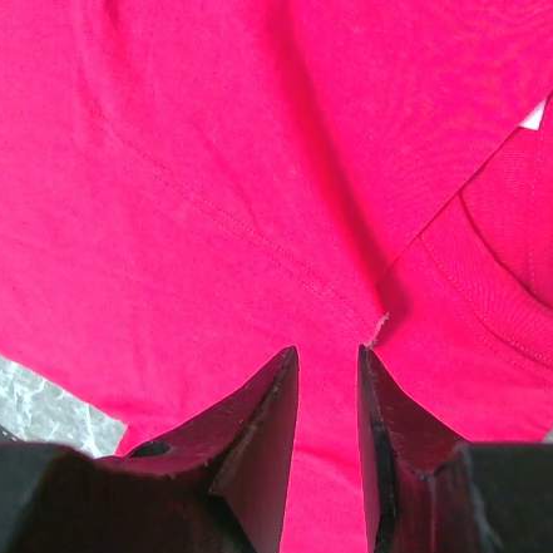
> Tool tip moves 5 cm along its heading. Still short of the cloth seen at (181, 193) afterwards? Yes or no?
Yes
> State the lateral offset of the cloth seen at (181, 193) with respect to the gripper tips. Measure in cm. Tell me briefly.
7.4 cm left, approximately.
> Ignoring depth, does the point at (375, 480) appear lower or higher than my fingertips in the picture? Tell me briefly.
In the picture, the point at (375, 480) appears lower than the fingertips.
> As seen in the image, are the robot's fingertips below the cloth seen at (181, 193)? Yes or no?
Yes.
